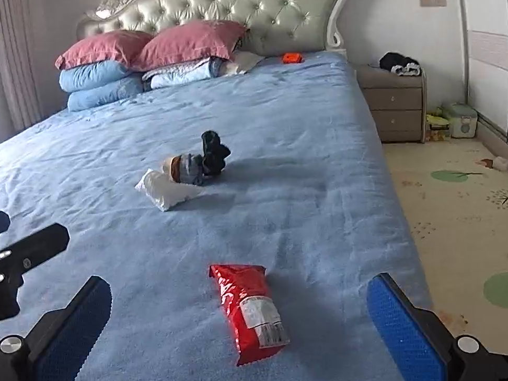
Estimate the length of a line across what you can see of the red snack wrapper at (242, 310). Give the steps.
Real size ≈ 3.3 cm
Endpoints: (226, 315), (272, 301)
Apparent size = √((272 - 226)² + (315 - 301)²) = 48 px
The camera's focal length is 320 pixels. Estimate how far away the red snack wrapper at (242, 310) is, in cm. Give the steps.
Depth = focal length · real size / apparent size = 320 · 3.3 / 48 = 22.0 cm
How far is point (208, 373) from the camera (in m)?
0.185
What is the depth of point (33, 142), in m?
1.265
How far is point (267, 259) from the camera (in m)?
0.293
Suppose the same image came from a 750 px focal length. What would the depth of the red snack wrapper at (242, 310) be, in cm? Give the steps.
Depth = focal length · real size / apparent size = 750 · 3.3 / 48 = 51.6 cm
